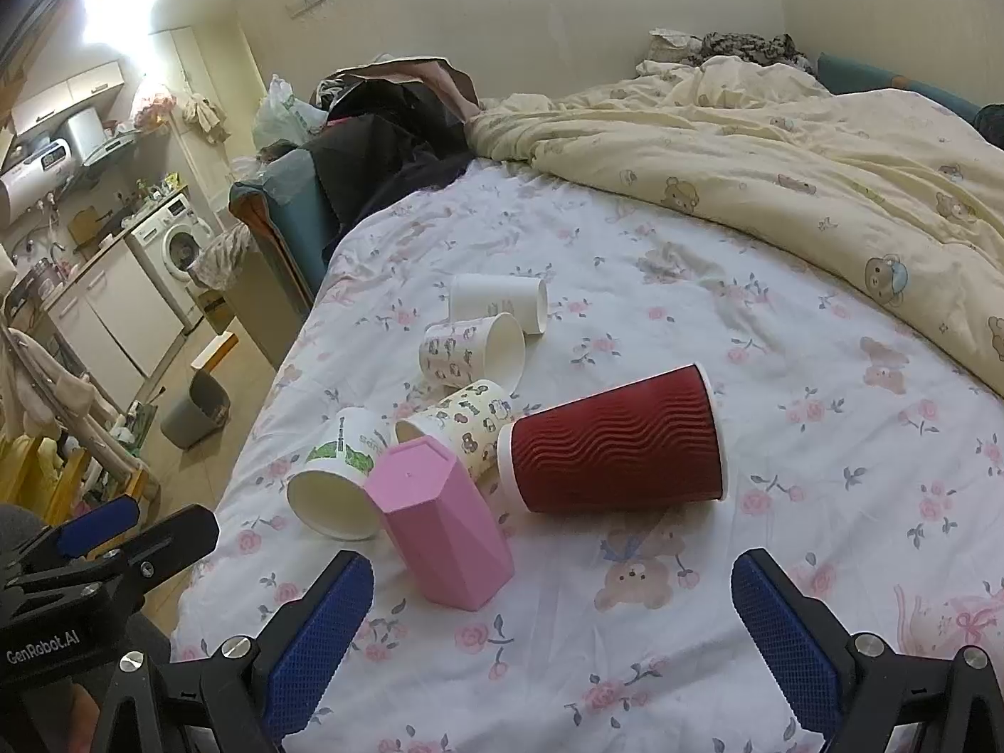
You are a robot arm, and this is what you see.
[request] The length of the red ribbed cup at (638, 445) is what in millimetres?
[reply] 127 millimeters
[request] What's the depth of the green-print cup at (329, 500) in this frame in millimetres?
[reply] 277 millimeters
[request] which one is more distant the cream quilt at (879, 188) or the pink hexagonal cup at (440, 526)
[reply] the cream quilt
